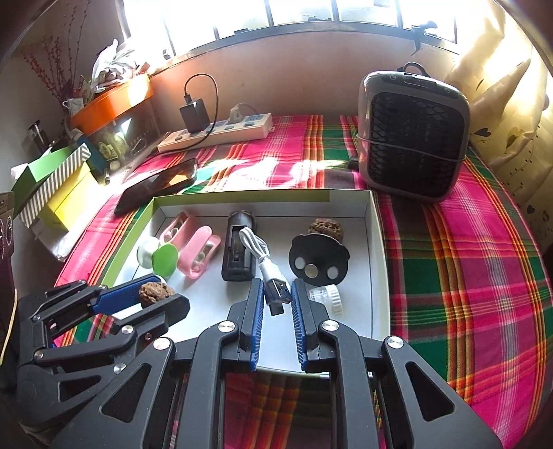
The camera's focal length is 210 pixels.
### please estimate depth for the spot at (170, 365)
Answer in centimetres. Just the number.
5.8

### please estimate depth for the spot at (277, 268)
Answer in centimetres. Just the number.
12.6

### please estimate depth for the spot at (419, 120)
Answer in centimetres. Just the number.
13.7

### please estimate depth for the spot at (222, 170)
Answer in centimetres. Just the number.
29.5

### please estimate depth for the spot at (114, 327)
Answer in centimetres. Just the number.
8.4

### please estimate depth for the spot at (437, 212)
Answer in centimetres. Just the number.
18.4

